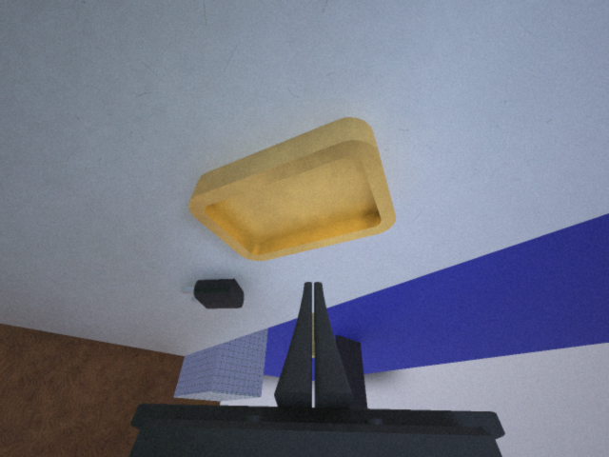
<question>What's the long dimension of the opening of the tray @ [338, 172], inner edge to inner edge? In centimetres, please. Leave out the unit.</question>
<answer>8.8</answer>
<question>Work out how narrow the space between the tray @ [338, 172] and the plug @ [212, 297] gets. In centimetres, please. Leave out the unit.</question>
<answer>6.5</answer>
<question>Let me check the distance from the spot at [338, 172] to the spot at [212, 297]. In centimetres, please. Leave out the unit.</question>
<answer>17.0</answer>
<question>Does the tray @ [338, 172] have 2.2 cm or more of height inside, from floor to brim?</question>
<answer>nope</answer>
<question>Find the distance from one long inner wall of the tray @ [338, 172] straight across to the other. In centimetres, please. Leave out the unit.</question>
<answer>5.3</answer>
